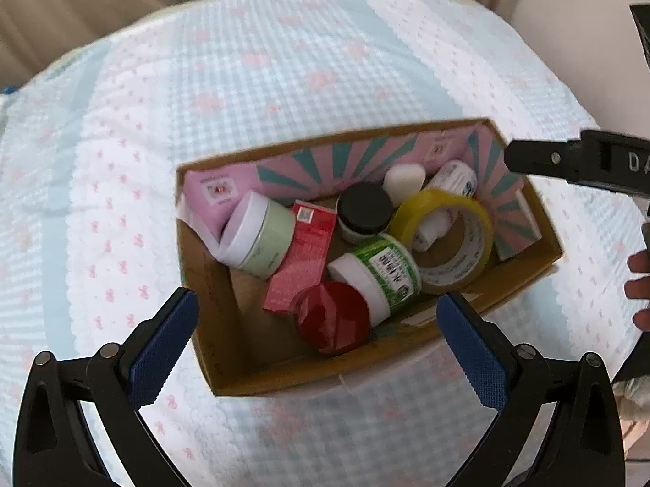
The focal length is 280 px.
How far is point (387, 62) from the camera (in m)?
0.413
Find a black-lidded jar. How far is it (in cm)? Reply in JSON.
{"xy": [364, 210], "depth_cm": 25.6}
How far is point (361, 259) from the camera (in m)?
0.219
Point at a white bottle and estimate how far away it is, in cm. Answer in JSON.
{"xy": [452, 176], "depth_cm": 27.5}
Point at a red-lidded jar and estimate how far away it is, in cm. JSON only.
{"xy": [332, 320], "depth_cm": 18.7}
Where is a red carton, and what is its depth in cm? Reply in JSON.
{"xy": [303, 260], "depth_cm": 23.4}
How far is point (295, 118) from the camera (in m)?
0.351
